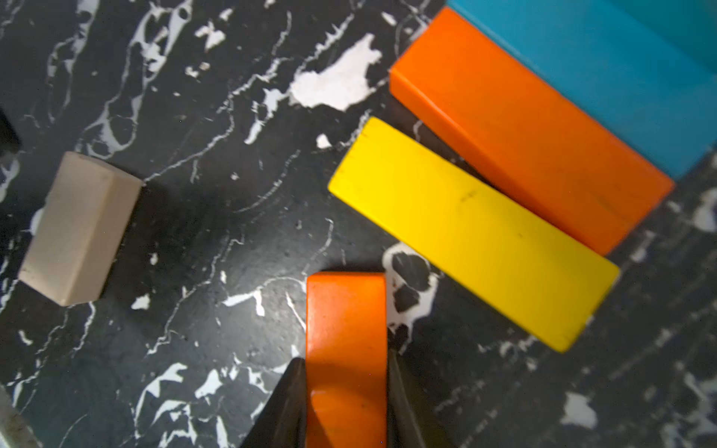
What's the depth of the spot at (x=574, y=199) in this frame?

In this image, the depth of the spot at (x=574, y=199) is roughly 7.8 cm.

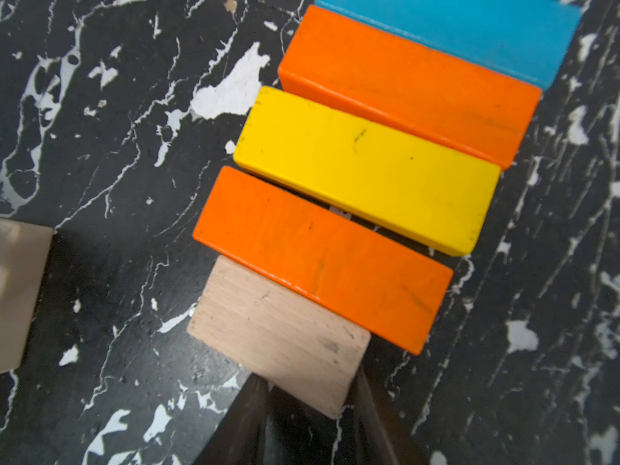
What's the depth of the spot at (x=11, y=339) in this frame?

In this image, the depth of the spot at (x=11, y=339) is roughly 10.8 cm.

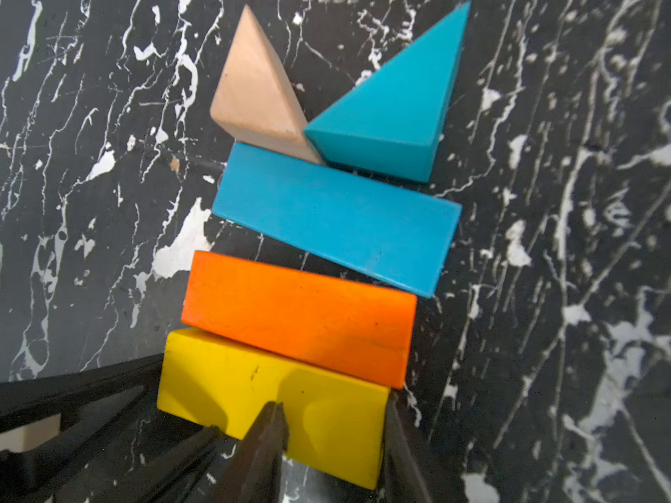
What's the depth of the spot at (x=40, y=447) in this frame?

In this image, the depth of the spot at (x=40, y=447) is roughly 8.7 cm.

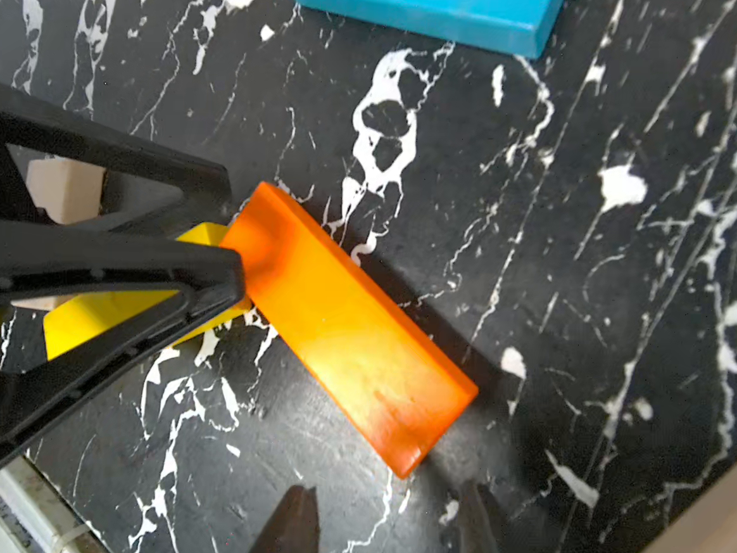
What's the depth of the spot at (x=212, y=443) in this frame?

In this image, the depth of the spot at (x=212, y=443) is roughly 15.6 cm.

